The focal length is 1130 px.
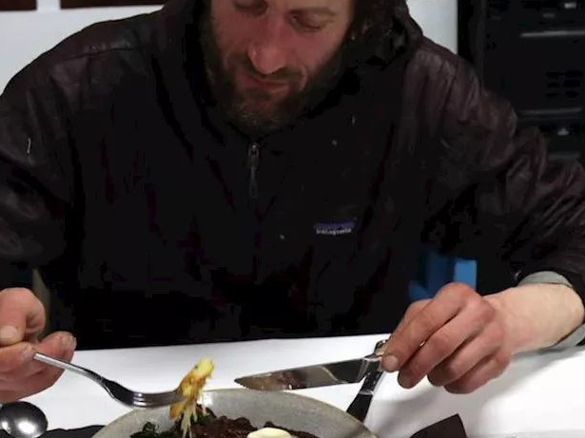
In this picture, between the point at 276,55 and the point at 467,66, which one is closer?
the point at 276,55

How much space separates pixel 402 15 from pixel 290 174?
0.86 feet

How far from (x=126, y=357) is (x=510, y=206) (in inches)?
22.8

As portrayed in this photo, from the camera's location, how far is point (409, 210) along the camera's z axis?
1607mm

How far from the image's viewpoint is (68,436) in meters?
1.15

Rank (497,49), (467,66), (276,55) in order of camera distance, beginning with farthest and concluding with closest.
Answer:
1. (497,49)
2. (467,66)
3. (276,55)

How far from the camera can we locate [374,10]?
1452 mm

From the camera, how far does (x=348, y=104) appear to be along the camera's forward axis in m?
1.50

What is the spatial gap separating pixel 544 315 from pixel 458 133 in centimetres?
36

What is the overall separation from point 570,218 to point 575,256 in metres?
0.11

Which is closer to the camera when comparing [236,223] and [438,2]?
[236,223]

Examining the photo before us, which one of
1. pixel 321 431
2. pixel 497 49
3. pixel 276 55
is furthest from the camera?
pixel 497 49

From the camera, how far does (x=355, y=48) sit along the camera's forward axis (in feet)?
4.86

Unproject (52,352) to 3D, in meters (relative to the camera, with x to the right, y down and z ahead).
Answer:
(-0.23, 0.13, 1.11)

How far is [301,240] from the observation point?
1.54m

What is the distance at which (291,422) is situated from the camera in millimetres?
1151

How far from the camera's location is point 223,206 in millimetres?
1511

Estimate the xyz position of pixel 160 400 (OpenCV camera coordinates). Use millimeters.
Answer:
(-138, 190, 1183)

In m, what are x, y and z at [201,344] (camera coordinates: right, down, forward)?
(-0.11, 0.15, 1.34)

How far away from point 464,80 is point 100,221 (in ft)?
1.77

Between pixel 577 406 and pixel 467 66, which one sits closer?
pixel 577 406

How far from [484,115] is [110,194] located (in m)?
0.52

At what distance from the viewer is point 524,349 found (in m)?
1.28
